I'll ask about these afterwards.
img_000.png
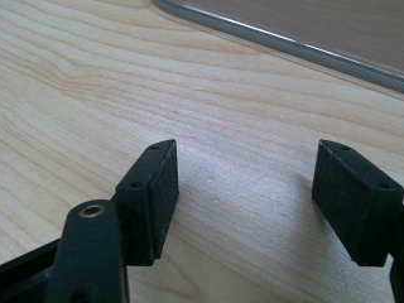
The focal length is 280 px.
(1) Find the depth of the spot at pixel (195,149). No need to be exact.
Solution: 117 millimeters
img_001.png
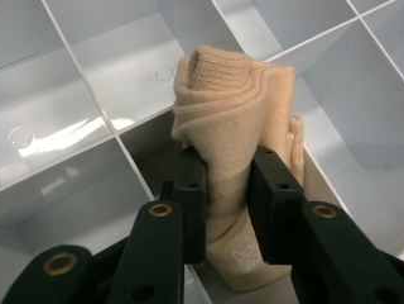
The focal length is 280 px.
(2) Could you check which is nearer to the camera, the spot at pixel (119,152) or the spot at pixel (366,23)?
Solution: the spot at pixel (119,152)
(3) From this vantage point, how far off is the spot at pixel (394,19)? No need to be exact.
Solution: 161 millimeters
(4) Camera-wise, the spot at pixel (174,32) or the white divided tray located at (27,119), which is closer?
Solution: the white divided tray located at (27,119)
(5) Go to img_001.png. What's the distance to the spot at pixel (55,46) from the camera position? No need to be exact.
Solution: 151 millimeters
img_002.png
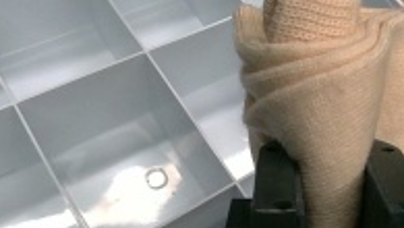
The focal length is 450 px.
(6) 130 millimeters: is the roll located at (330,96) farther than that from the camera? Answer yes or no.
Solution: no
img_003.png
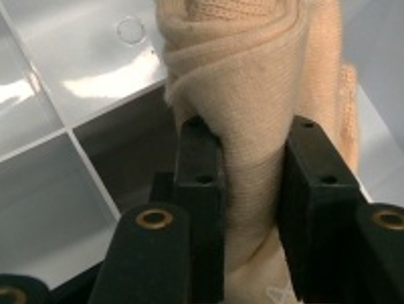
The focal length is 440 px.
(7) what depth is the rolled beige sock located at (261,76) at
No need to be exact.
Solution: 80 millimeters
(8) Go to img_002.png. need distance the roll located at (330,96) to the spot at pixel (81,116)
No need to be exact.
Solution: 181 millimeters
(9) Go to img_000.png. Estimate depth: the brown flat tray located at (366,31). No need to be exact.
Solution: 143 millimeters
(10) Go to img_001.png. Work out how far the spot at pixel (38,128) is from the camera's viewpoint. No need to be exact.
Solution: 144 millimeters
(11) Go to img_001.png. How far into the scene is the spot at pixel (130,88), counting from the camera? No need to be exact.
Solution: 158 millimeters
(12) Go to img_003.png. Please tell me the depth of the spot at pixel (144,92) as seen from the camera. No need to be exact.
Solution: 113 millimeters
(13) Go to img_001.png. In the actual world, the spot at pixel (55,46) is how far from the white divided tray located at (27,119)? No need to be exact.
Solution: 44 millimeters
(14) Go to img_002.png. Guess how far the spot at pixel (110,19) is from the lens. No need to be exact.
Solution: 256 millimeters
